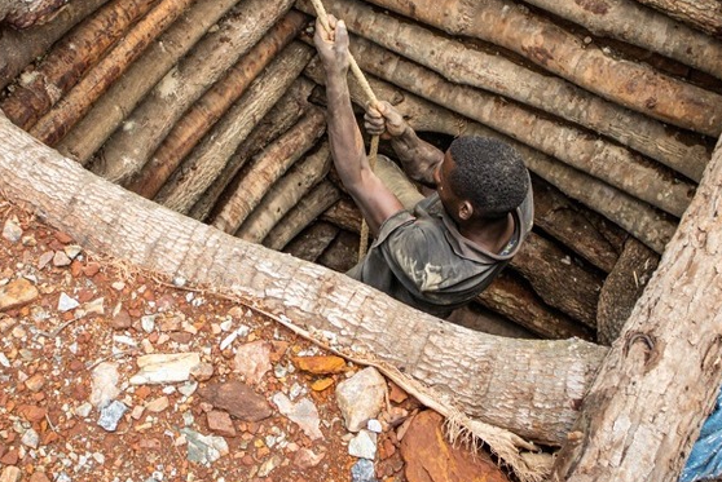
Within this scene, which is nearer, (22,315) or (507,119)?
(22,315)

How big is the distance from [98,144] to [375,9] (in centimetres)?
168

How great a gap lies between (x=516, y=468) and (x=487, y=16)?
2.51m

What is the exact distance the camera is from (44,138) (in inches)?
138

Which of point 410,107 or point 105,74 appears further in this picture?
point 410,107

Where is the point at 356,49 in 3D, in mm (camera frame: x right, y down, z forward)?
(-24, -1048, 4815)

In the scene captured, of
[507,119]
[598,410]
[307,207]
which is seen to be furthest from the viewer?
[307,207]

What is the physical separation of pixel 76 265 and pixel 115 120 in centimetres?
136

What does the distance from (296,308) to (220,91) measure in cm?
220

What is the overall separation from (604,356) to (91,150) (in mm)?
2356

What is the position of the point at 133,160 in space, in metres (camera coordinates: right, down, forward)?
(-1.03, -0.37, 4.03)

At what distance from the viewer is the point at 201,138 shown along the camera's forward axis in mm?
4581

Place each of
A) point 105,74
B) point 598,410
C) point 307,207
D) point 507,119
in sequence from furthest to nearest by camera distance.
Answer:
point 307,207 > point 507,119 > point 105,74 > point 598,410

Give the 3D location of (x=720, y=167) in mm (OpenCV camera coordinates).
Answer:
(1183, -244, 2901)

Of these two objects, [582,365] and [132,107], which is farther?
[132,107]

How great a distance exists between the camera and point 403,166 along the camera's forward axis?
439cm

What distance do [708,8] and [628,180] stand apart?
868 mm

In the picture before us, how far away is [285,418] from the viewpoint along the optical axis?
8.38 feet

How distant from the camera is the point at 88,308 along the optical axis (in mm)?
2713

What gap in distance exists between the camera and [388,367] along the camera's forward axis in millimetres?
2599

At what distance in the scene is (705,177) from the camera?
2935mm

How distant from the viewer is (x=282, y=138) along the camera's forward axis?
5031 mm

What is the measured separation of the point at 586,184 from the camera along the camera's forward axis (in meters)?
4.35
